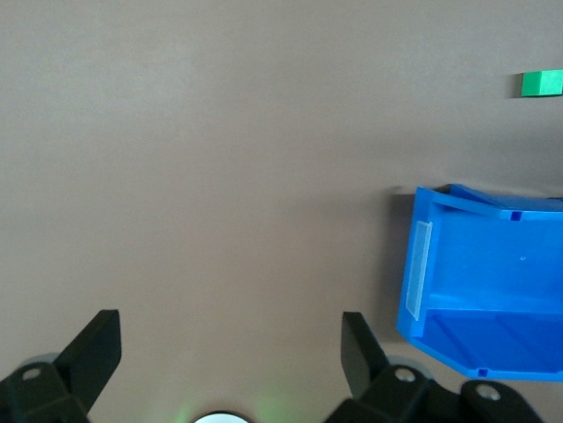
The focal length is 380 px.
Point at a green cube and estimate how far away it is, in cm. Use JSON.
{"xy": [542, 85], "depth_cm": 52.3}
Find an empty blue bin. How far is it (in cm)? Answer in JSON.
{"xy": [485, 248], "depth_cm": 61.3}
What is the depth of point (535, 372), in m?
0.50
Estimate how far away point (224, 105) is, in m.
0.57
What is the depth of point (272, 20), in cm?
54.5
